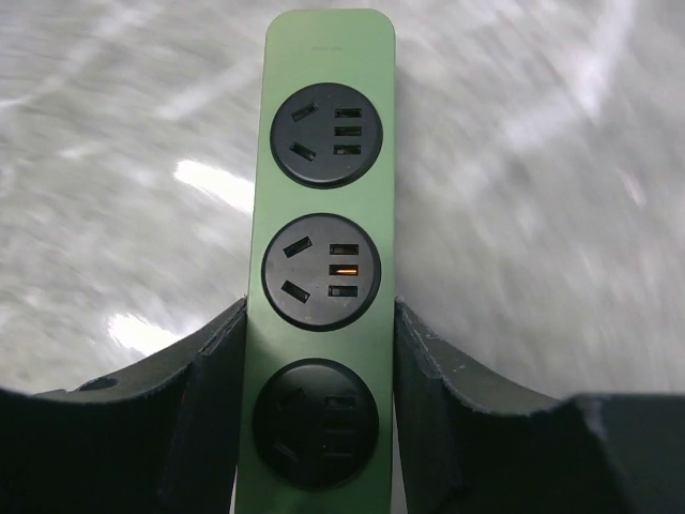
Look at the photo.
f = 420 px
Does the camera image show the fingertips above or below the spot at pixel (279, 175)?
below
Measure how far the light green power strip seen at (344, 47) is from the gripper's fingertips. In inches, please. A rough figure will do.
4 inches
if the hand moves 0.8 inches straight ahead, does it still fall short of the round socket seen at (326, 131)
yep
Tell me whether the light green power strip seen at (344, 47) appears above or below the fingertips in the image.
above
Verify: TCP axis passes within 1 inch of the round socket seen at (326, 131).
nope
